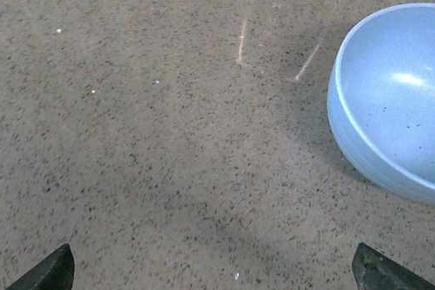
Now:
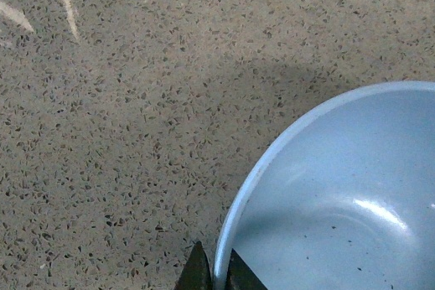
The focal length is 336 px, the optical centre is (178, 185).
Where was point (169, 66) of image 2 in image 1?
out of view
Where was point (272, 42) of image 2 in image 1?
out of view
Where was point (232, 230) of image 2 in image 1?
moved
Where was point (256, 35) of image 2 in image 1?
out of view
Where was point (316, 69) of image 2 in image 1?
out of view
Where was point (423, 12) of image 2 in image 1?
out of view
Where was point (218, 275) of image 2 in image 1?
on the gripper
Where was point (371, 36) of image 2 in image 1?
out of view
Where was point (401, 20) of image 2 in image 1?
out of view
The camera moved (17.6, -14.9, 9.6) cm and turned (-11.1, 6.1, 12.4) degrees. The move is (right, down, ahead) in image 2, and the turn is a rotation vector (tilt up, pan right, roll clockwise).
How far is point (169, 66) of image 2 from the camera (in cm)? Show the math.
In image 1: out of view, so can't triangulate
Depth by eye ≈ 16.8 cm
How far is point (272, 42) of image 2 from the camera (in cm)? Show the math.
In image 1: out of view, so can't triangulate
Depth by eye ≈ 17.3 cm
